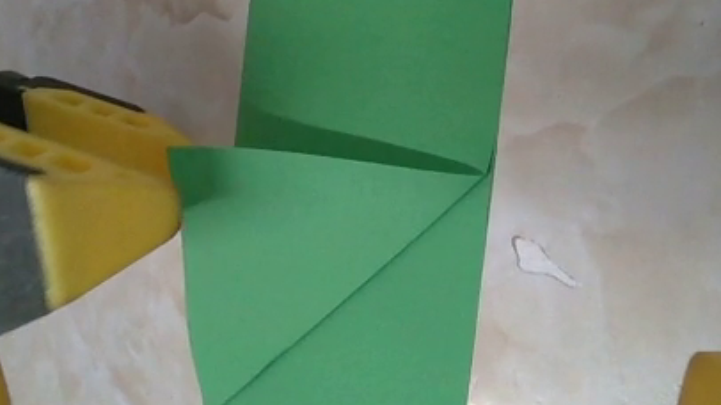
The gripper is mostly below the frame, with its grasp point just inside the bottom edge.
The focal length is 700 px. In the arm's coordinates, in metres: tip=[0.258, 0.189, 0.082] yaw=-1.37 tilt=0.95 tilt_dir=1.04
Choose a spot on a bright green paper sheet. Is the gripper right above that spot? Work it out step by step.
Bright green paper sheet: at (334, 231)
Spot straight below the gripper: (598, 326)
Error right in the image: about -0.074 m
Error up in the image: about 0.018 m
Image right, in the arm's axes = (cos(yaw), sin(yaw)) = (cos(-1.37), sin(-1.37)) = (0.199, -0.980)
Image up, in the arm's axes = (-sin(yaw), cos(yaw)) = (0.980, 0.199)
Move = error right * image right + error up * image up = -0.074 * (0.199, -0.980) + 0.018 * (0.980, 0.199) = (0.003, 0.076) m
New position = tip + move = (0.258, 0.189) + (0.003, 0.076) = (0.261, 0.265) m
Length of the move = sqrt(0.003^2 + 0.076^2) = 0.076 m
Lined up (within 0.02 m)? 0.076 >= 0.02, so no
